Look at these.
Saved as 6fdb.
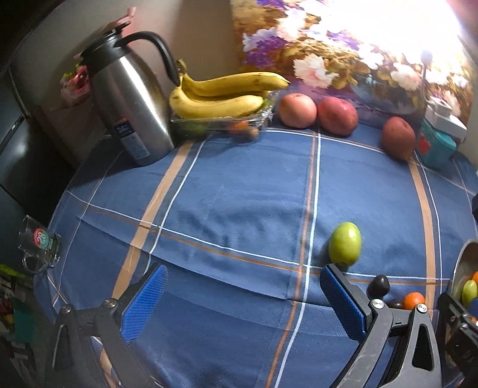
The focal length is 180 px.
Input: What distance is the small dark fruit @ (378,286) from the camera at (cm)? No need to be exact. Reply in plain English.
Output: The small dark fruit @ (378,286) sits about 15cm away.
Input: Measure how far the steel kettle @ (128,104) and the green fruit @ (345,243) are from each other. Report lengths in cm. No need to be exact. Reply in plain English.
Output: They're about 35cm apart.
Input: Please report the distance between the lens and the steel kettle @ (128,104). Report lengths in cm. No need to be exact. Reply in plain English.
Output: Somewhere near 22cm.
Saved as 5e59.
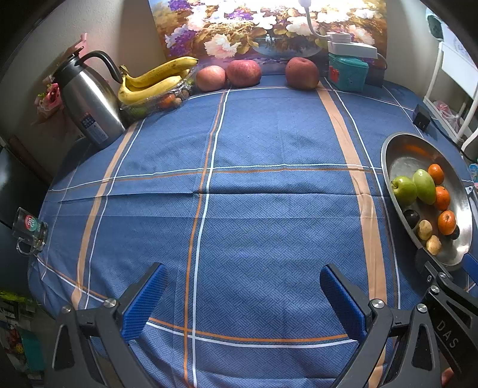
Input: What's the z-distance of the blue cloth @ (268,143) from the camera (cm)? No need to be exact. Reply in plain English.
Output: About 26cm.
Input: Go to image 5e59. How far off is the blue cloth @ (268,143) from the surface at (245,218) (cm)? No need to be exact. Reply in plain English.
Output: ~12cm
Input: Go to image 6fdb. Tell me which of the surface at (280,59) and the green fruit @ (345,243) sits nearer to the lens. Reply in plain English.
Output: I'd say the green fruit @ (345,243).
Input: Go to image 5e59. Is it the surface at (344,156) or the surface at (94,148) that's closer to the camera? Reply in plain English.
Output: The surface at (344,156), it seems.
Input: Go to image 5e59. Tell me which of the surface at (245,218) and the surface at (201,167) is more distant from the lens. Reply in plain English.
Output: The surface at (201,167).
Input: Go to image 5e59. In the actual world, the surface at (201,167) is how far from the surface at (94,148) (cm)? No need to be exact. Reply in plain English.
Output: approx 39cm
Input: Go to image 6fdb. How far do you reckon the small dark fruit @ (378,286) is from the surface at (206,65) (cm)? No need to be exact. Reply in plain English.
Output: About 48cm apart.
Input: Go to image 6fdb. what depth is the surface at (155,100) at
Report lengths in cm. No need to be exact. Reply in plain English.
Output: Close to 26cm.
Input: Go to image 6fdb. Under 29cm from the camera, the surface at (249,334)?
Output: Yes.
